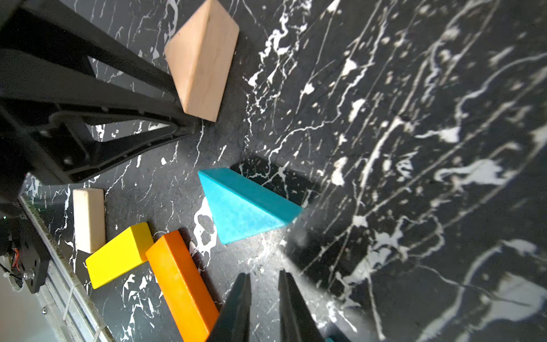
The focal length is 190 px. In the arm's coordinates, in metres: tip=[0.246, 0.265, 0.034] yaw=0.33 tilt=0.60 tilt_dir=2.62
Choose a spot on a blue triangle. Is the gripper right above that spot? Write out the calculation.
Blue triangle: pixel (249, 210)
Spot straight below the gripper: (283, 260)
Error right in the image ≈ -0.008 m
Error up in the image ≈ 0.033 m
Image right, in the arm's axes = (cos(yaw), sin(yaw)) = (cos(0.33), sin(0.33)) = (0.946, 0.324)
Image up, in the arm's axes = (-sin(yaw), cos(yaw)) = (-0.324, 0.946)
Move = error right · image right + error up · image up = -0.008 · (0.946, 0.324) + 0.033 · (-0.324, 0.946) = (-0.018, 0.029) m
Goal = tip + move = (0.246, 0.265) + (-0.018, 0.029) = (0.228, 0.294) m
Length of the move = √((-0.018)² + 0.029²) = 0.034 m
Lined up (within 0.02 m)? 0.034 ≥ 0.02, so no
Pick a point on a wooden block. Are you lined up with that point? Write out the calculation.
Wooden block: pixel (200, 49)
Spot straight below the gripper: (283, 260)
Error right in the image ≈ -0.039 m
Error up in the image ≈ 0.113 m
Image right, in the arm's axes = (cos(yaw), sin(yaw)) = (cos(0.33), sin(0.33)) = (0.946, 0.324)
Image up, in the arm's axes = (-sin(yaw), cos(yaw)) = (-0.324, 0.946)
Move = error right · image right + error up · image up = -0.039 · (0.946, 0.324) + 0.113 · (-0.324, 0.946) = (-0.074, 0.094) m
Goal = tip + move = (0.246, 0.265) + (-0.074, 0.094) = (0.172, 0.359) m
Length of the move = √((-0.074)² + 0.094²) = 0.120 m
Lined up (within 0.02 m)? 0.120 ≥ 0.02, so no
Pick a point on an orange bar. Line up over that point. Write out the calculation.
Orange bar: pixel (187, 296)
Spot straight below the gripper: (283, 260)
Error right in the image ≈ -0.067 m
Error up in the image ≈ -0.032 m
Image right, in the arm's axes = (cos(yaw), sin(yaw)) = (cos(0.33), sin(0.33)) = (0.946, 0.324)
Image up, in the arm's axes = (-sin(yaw), cos(yaw)) = (-0.324, 0.946)
Move = error right · image right + error up · image up = -0.067 · (0.946, 0.324) + (-0.032) · (-0.324, 0.946) = (-0.053, -0.052) m
Goal = tip + move = (0.246, 0.265) + (-0.053, -0.052) = (0.193, 0.213) m
Length of the move = √((-0.053)² + (-0.052)²) = 0.074 m
Lined up before moving (within 0.02 m)? 0.074 ≥ 0.02, so no
